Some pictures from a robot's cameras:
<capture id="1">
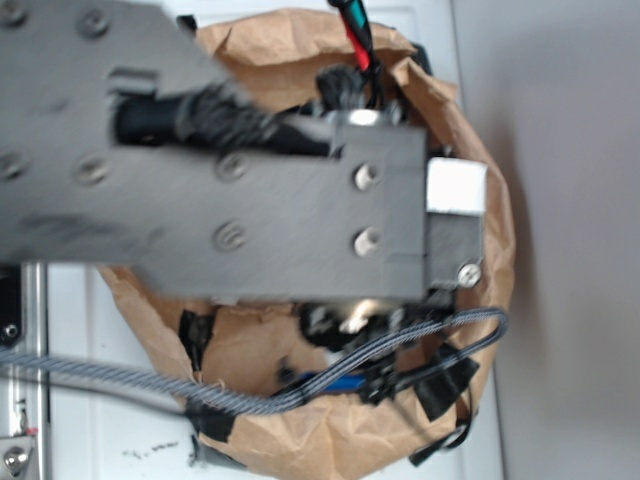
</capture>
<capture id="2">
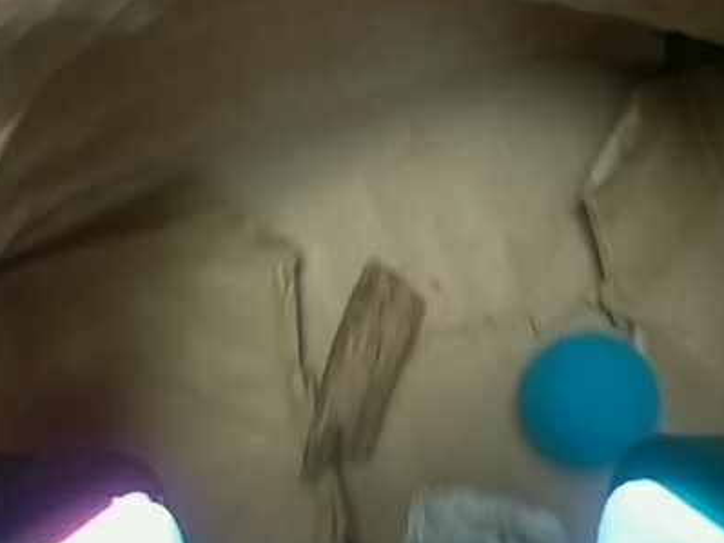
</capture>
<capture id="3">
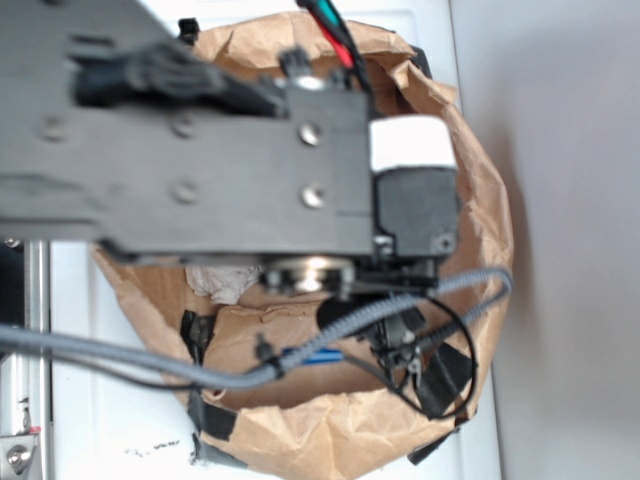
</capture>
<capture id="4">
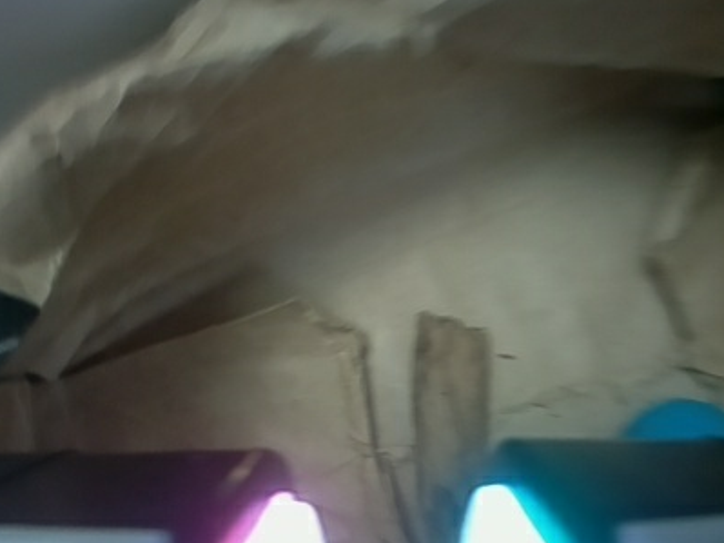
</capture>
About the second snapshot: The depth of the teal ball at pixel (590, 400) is 16.7 centimeters.
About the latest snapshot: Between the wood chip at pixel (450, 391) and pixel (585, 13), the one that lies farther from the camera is the wood chip at pixel (450, 391).
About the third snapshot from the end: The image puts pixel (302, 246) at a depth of 19.3 centimeters.
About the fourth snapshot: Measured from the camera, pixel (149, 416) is 18.7 centimeters away.
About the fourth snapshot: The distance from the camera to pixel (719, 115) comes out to 18.4 centimeters.
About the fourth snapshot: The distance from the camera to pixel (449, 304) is 18.9 centimeters.
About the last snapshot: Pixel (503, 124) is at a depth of 18.6 centimeters.
